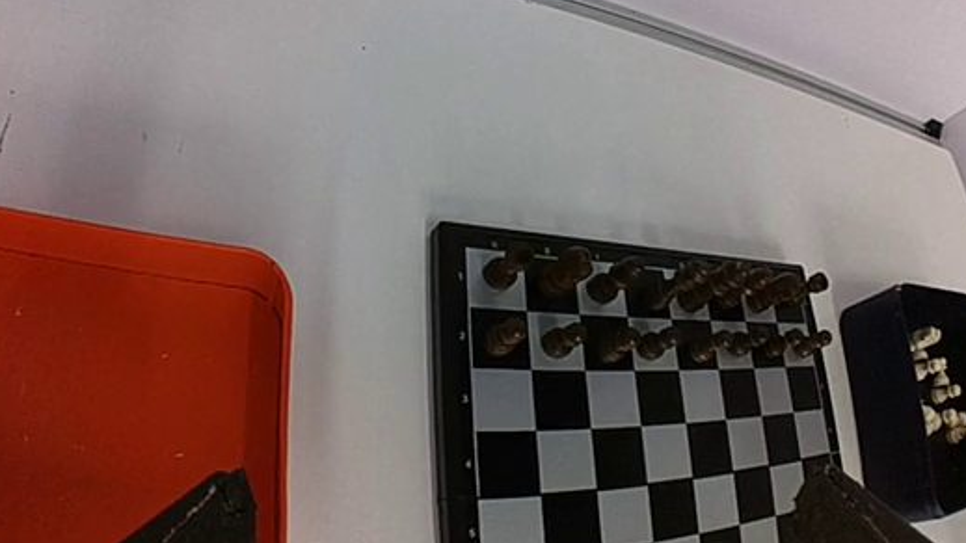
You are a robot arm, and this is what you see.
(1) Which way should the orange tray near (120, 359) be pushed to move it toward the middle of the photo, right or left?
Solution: Right.
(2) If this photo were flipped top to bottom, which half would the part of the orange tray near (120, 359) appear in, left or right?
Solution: Left.
